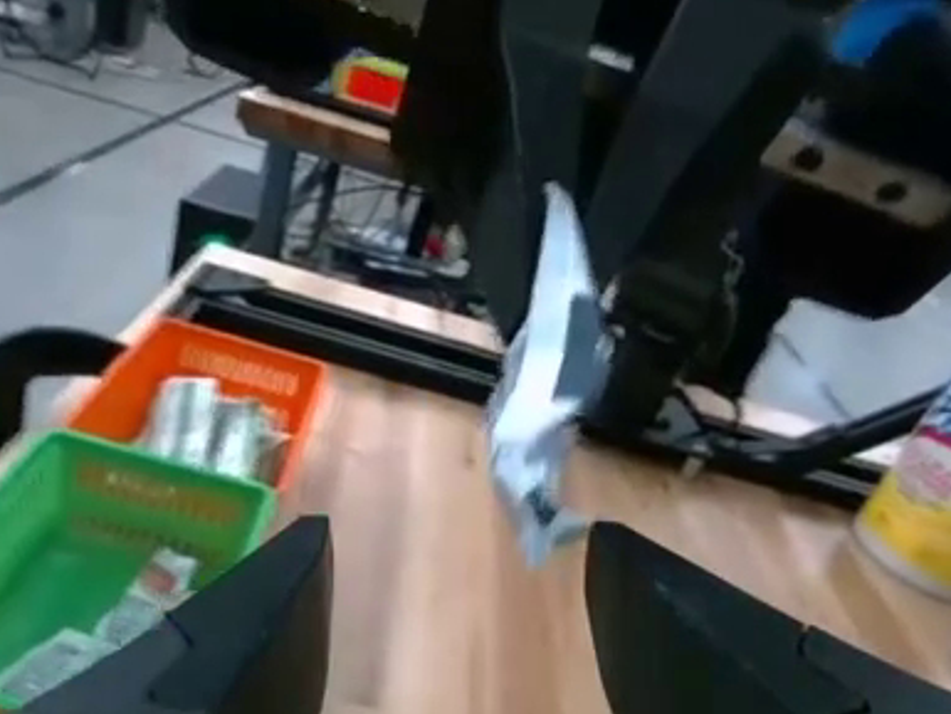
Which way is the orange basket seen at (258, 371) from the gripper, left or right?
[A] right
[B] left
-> B
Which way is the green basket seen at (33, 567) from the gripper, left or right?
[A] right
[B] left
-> B
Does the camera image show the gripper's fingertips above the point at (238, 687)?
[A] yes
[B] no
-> A
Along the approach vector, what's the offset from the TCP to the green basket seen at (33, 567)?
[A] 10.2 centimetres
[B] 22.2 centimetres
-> B
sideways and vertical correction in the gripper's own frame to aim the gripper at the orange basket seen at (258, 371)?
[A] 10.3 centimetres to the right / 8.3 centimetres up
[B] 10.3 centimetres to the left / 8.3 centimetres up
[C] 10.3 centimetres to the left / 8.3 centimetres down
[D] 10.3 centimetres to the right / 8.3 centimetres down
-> C
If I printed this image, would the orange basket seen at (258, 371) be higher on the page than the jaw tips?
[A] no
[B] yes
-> B
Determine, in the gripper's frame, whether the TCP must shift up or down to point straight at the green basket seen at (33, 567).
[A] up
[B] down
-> B
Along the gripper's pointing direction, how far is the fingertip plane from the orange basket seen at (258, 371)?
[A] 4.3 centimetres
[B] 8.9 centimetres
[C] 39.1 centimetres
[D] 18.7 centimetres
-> C
